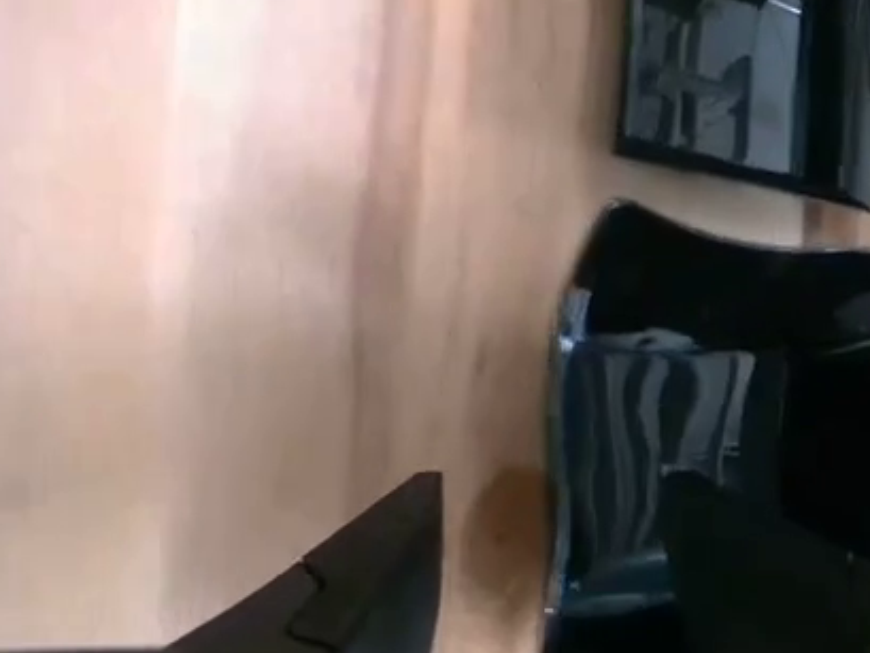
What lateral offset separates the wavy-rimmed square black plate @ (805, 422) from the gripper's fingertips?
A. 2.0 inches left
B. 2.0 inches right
B
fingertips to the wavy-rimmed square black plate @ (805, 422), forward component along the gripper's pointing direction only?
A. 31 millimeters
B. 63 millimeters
A
